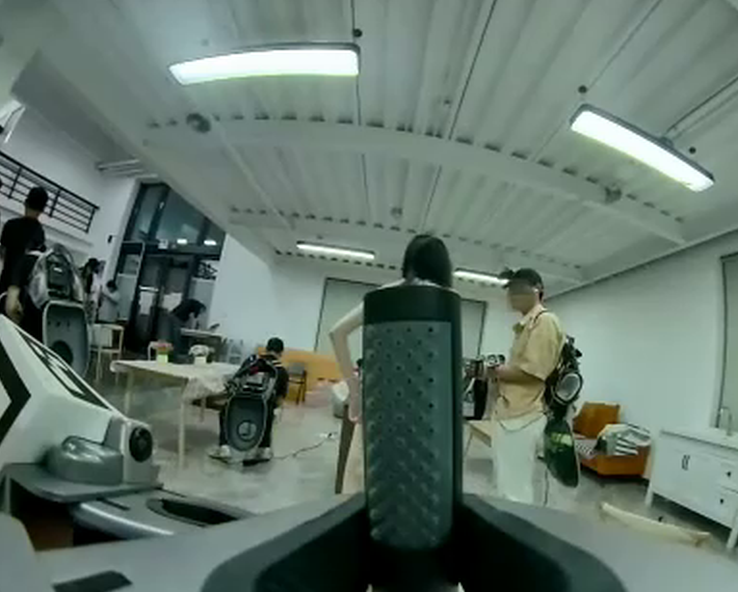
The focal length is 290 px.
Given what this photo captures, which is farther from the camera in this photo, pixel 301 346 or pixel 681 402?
pixel 301 346

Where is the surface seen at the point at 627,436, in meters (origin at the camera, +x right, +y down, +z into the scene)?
(2.689, 1.397, 2.094)

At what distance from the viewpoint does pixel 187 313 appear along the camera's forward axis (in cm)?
469.3

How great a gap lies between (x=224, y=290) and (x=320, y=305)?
1.86m

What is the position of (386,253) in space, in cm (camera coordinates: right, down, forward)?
(26.8, -67.8, 468.2)

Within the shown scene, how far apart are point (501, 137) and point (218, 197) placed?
3661 millimetres

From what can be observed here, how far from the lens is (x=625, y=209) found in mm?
2114

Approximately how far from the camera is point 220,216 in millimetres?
4183

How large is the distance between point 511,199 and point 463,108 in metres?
1.29

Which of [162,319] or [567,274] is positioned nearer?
[567,274]

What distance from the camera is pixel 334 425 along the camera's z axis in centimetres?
396.5

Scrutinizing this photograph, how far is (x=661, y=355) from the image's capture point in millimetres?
2316

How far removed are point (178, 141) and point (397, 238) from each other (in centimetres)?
290.7

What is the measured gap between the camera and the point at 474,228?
3691 millimetres

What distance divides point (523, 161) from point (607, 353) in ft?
9.84

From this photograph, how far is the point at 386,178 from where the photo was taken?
10.025 feet

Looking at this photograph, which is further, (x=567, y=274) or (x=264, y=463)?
(x=567, y=274)

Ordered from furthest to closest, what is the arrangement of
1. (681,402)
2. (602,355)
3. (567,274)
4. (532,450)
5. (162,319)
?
(162,319) → (567,274) → (602,355) → (681,402) → (532,450)

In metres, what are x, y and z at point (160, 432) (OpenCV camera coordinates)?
(-2.215, 1.308, 2.553)

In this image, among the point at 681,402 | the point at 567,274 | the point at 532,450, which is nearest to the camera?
the point at 532,450

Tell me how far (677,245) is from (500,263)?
7.776ft

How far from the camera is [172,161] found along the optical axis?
2954 mm

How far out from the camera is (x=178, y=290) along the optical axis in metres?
4.97
